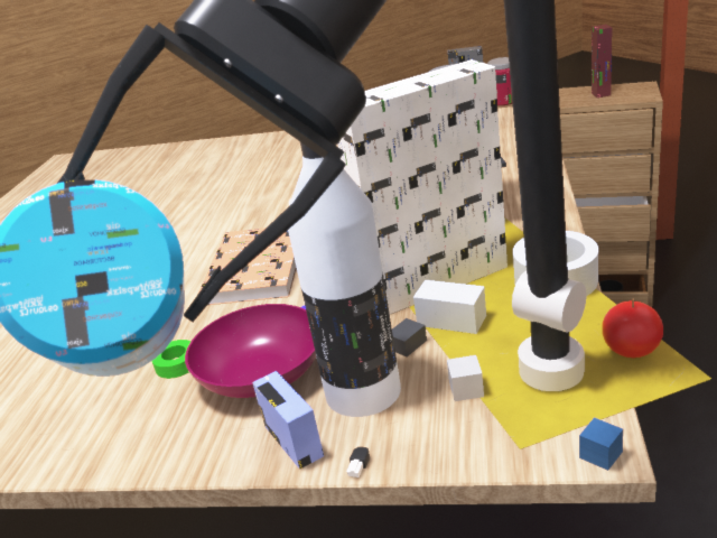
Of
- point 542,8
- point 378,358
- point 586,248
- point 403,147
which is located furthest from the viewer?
point 586,248

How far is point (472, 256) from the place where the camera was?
1.013 meters

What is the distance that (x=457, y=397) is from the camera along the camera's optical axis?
82.1 centimetres

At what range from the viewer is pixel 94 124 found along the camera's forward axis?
1.306 feet

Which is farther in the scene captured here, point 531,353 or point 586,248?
point 586,248

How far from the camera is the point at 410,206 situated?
937 millimetres

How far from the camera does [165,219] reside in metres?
0.350

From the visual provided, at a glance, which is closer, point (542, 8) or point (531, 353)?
point (542, 8)

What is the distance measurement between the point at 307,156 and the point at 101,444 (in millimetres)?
419

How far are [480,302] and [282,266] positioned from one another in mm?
325

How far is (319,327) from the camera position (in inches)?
30.69

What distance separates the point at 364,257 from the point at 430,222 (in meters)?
0.242

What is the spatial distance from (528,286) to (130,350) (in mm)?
526

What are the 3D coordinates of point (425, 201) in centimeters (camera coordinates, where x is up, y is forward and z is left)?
(8.6, 94.4, -8.4)

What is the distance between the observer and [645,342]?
808mm

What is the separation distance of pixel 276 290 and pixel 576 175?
1339 mm

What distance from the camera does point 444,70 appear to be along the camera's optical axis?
0.930 metres

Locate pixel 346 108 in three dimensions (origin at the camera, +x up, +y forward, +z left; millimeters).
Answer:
(91, 421, 7)

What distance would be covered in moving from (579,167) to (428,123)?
53.11 inches

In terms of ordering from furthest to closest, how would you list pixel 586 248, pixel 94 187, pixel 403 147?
pixel 586 248 > pixel 403 147 > pixel 94 187

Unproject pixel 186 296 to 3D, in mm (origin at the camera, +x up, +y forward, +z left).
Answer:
(-41, 1120, 258)

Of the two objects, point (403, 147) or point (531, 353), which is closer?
point (531, 353)

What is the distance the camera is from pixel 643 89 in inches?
82.57
